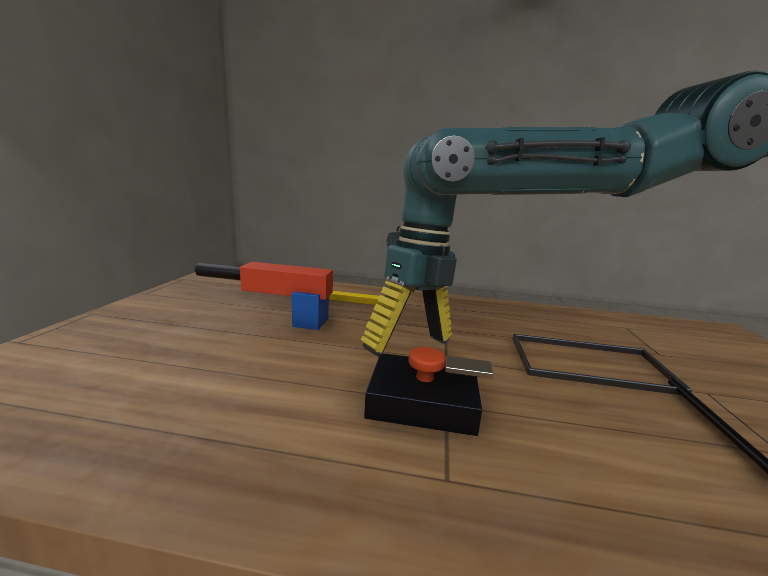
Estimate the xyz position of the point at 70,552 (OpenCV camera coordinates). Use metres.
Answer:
(-0.243, 0.205, 0.280)

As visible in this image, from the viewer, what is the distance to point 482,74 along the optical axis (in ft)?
9.976

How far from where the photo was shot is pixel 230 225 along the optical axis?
3.705 metres

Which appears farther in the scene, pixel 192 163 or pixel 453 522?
pixel 192 163

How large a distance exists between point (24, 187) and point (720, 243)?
16.139 feet

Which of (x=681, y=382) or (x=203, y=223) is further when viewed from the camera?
(x=203, y=223)

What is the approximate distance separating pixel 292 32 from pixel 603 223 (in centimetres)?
323.5

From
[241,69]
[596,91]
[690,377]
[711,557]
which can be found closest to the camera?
[711,557]

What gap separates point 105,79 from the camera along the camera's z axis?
2218 mm

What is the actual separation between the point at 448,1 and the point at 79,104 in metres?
2.747

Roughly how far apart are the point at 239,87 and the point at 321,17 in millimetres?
972

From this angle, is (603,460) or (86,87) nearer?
(603,460)

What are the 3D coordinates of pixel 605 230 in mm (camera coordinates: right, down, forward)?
(1985, -515, 3232)

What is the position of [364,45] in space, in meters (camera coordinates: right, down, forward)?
(-0.169, -2.097, 3.119)

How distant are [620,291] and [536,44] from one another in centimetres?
226.9

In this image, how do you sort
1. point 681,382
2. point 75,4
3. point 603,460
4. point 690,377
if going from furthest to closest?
point 75,4 > point 690,377 > point 681,382 > point 603,460

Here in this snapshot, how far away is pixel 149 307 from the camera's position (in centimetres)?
69.6

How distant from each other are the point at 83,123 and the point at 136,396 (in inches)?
97.78

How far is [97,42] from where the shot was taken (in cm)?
214.5

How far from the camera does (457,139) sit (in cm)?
34.8

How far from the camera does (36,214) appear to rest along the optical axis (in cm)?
191.7

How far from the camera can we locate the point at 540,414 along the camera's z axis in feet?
1.459

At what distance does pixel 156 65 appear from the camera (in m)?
2.584
